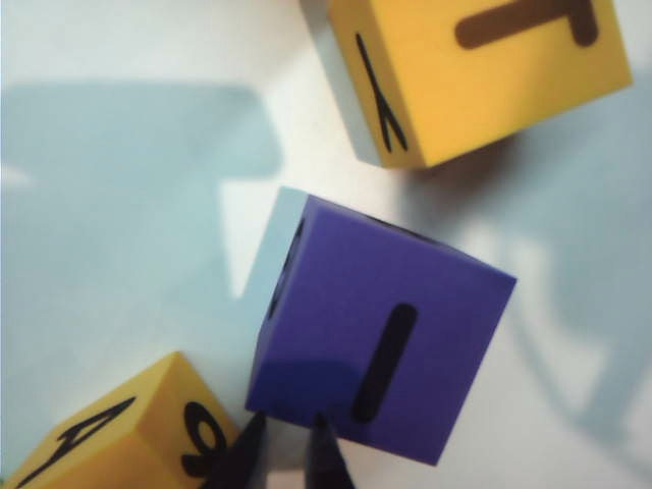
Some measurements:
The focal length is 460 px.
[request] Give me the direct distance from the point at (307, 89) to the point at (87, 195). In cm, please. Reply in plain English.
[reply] About 7.5 centimeters apart.
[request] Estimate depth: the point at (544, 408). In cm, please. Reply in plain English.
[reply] I'd estimate 17.2 centimeters.
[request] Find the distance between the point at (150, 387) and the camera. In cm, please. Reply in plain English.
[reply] Around 13.0 centimeters.
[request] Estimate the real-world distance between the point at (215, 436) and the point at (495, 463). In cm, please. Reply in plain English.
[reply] Estimated: 10.4 centimeters.
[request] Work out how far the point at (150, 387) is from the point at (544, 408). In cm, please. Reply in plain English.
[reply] About 13.7 centimeters, straight-line.
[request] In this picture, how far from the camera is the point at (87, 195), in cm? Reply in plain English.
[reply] 14.3 centimeters or so.
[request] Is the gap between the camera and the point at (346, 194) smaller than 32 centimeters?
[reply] yep
